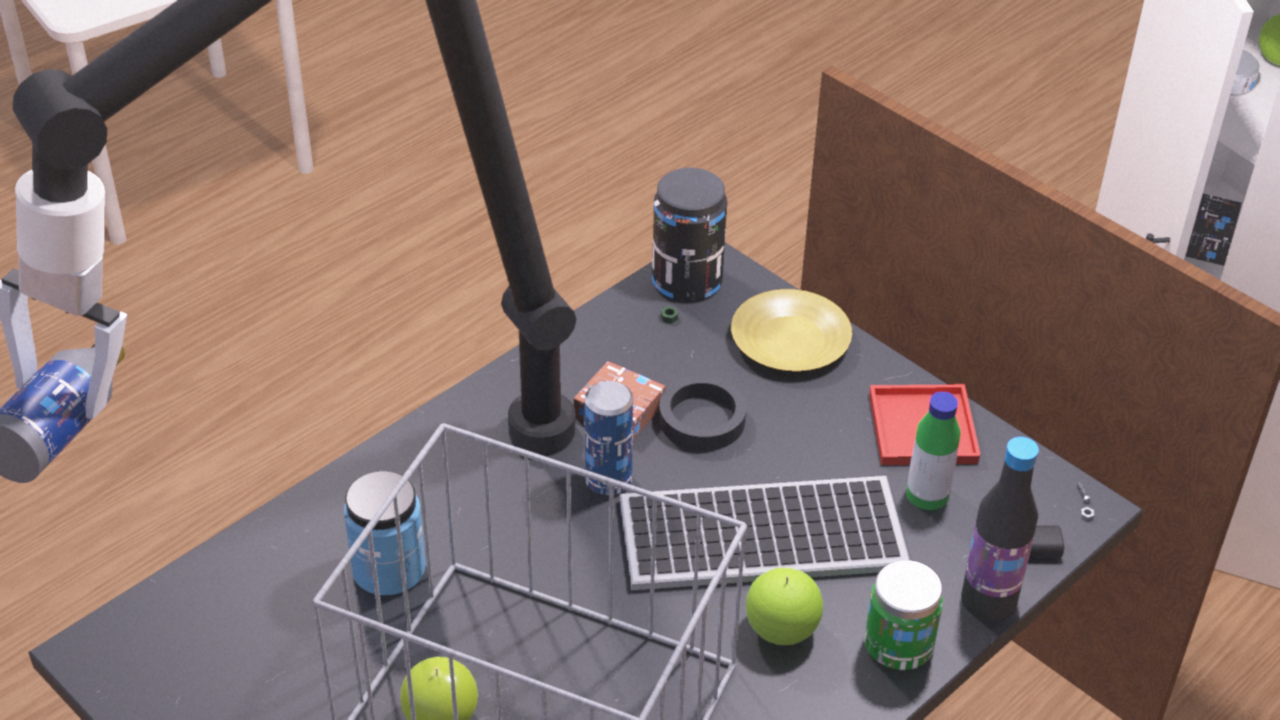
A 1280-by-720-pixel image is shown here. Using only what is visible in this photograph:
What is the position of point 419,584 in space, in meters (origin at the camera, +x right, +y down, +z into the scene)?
(-0.235, 0.239, 2.002)

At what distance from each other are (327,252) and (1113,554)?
1557mm

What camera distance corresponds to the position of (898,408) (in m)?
2.204

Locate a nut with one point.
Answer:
[669,315]

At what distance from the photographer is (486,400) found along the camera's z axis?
86.90 inches

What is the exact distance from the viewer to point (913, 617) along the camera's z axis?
1.869 metres

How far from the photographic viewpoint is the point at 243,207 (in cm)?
349.1

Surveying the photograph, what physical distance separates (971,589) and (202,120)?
221.9 centimetres

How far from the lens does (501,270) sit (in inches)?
132.76

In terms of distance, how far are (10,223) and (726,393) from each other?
179.7cm

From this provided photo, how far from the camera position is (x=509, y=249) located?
6.362 feet

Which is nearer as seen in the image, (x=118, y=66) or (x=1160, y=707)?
(x=118, y=66)

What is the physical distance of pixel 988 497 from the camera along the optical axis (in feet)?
6.211

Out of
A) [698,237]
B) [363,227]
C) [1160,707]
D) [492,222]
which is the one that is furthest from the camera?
[363,227]

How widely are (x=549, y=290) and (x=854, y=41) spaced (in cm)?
208.3

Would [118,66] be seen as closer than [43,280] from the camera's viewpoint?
Yes

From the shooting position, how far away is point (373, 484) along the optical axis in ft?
6.385

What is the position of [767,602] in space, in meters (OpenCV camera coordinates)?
(0.130, 0.246, 1.908)
